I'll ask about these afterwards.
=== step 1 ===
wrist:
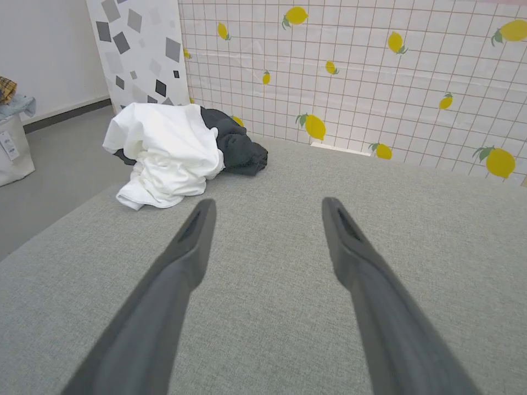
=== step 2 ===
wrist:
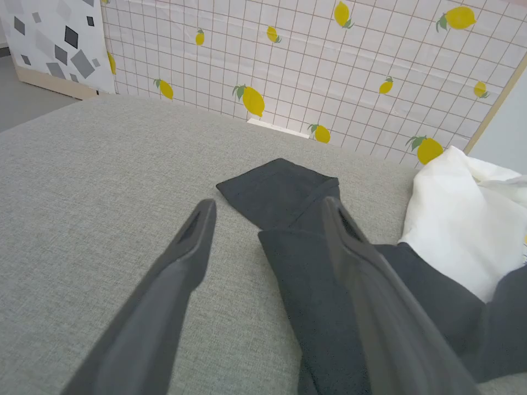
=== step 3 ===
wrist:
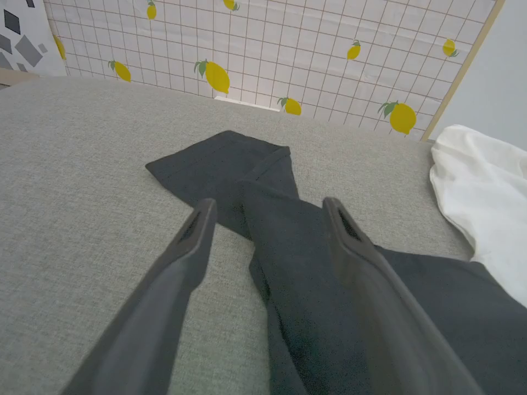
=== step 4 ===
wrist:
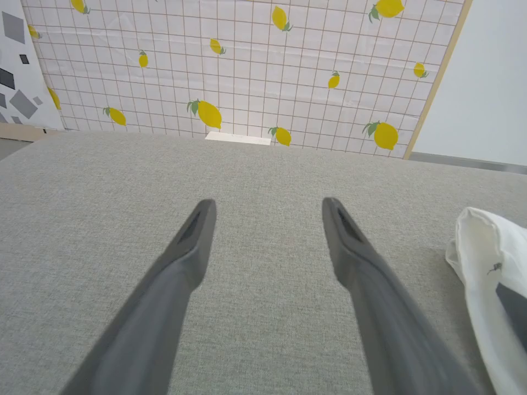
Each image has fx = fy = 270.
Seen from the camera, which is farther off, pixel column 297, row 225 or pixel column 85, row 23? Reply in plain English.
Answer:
Between pixel column 297, row 225 and pixel column 85, row 23, the one lying at greater depth is pixel column 85, row 23.
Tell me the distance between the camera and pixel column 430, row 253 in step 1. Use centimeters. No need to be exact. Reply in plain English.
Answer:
The z-distance from the camera to pixel column 430, row 253 in step 1 is 28 centimetres.
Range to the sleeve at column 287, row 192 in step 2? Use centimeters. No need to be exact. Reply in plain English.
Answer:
The camera sees the sleeve at column 287, row 192 in step 2 at a depth of 28 centimetres.
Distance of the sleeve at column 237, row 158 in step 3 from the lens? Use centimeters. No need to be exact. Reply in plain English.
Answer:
The sleeve at column 237, row 158 in step 3 has a depth from the camera of 25 centimetres.
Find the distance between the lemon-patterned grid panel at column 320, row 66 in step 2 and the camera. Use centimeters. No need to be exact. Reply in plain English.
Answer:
The lemon-patterned grid panel at column 320, row 66 in step 2 has a depth from the camera of 76 centimetres.
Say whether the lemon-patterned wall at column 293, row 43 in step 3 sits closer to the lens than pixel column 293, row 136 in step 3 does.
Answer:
no
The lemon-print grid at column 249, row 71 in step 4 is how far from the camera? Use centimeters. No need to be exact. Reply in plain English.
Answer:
As far as I can tell, the lemon-print grid at column 249, row 71 in step 4 is 78 centimetres from the camera.
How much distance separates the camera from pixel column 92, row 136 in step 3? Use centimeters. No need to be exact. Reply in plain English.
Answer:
Measured from the camera, pixel column 92, row 136 in step 3 is 26 centimetres away.
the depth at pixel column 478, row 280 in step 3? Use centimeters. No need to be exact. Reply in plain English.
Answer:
Along the camera's viewing axis, pixel column 478, row 280 in step 3 is 19 centimetres out.
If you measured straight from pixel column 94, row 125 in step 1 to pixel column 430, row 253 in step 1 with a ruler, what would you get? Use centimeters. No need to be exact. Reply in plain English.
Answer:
Straight-line distance, pixel column 94, row 125 in step 1 to pixel column 430, row 253 in step 1: 169 centimetres.
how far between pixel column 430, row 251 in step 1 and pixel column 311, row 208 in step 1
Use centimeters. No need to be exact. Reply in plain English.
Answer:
A straight line from pixel column 430, row 251 in step 1 to pixel column 311, row 208 in step 1 would be 13 centimetres long.
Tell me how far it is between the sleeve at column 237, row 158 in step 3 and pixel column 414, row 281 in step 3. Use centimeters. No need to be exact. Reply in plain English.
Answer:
The sleeve at column 237, row 158 in step 3 and pixel column 414, row 281 in step 3 sit about 17 centimetres from each other.
